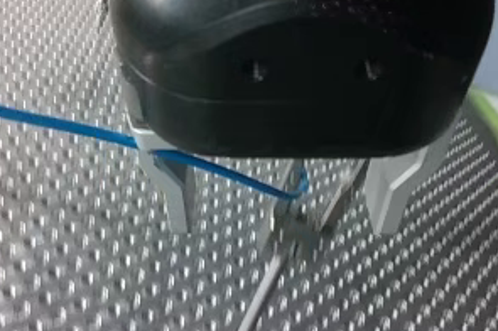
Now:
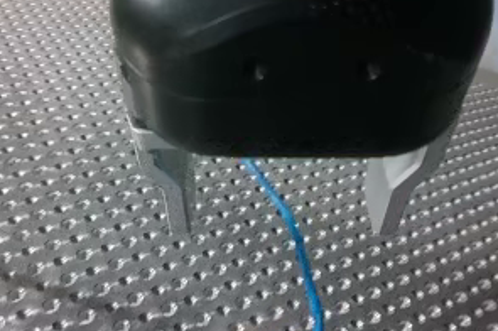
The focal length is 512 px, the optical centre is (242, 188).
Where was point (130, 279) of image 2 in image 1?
[114, 195]
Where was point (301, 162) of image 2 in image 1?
hidden
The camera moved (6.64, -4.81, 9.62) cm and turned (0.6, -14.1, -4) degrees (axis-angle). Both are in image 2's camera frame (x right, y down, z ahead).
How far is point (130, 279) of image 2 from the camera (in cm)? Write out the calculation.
Match in image 1: (114, 195)
Lens distortion: small
Without the rotation = (114, 195) rotated by (-0.6, 14.1, 4) degrees = (242, 196)
Disparity in x = 242 - 130 = 112 px
Pixels from centre = 242 - 242 = 0 px
Depth = (focal length × move right - pixels from centre × move ahead) / disparity = (512 × 6.64 - 0 × 9.62) / 112 = (3399.68 - 0) / 112 = 3399.68 / 112 = 30.4 cm
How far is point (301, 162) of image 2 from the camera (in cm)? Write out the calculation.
Match in image 1: hidden, so can't triangulate
Depth ≈ 43.3 cm
